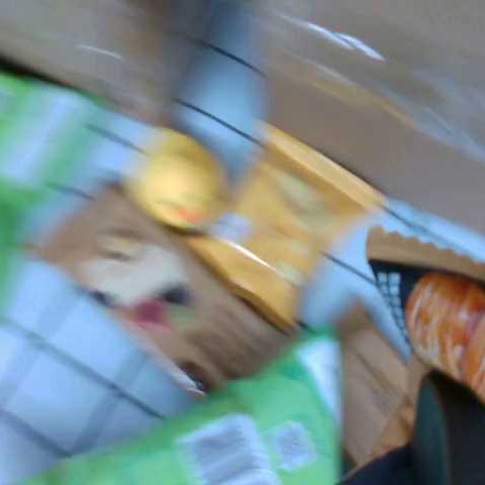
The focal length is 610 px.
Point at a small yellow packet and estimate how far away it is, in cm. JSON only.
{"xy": [298, 199], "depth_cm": 33.6}
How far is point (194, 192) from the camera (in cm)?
32.3
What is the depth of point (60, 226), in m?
0.335
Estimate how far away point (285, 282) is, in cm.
32.8
